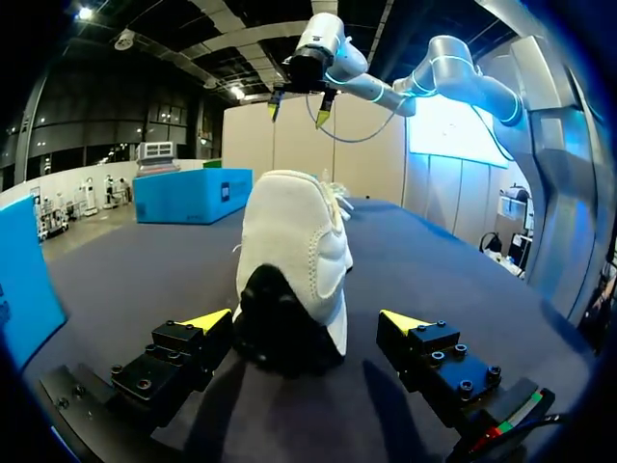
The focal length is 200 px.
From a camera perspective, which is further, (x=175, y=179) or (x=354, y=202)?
(x=354, y=202)

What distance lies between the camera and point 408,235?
431 millimetres

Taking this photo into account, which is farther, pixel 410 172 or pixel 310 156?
pixel 310 156

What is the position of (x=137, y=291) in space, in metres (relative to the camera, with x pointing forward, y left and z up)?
(0.176, 0.204, -0.067)

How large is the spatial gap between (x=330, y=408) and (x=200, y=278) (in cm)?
21.0

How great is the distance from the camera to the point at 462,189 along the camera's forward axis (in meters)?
1.925

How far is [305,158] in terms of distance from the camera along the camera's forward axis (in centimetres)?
232.6

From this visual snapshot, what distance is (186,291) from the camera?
196mm

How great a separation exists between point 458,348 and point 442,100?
2.231 metres

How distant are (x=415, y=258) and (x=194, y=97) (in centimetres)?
770.4

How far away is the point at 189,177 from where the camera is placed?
43.4cm

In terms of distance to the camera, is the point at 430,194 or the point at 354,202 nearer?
the point at 354,202

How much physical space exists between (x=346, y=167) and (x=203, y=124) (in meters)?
5.599

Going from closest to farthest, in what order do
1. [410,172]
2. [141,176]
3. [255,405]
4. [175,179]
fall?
1. [255,405]
2. [175,179]
3. [410,172]
4. [141,176]

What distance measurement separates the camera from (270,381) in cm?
10.7

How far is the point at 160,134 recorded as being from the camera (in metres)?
4.218

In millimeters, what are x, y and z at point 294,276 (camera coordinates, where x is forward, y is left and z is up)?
(98, 6, -19)

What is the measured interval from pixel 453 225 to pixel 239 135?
3.078 meters

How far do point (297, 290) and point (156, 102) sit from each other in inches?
265.71

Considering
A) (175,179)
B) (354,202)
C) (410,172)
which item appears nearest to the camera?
(175,179)

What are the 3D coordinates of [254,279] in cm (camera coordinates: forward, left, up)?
(9.5, 2.5, -2.1)

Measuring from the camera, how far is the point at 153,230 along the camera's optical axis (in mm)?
421

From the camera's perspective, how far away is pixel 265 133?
238.3 cm
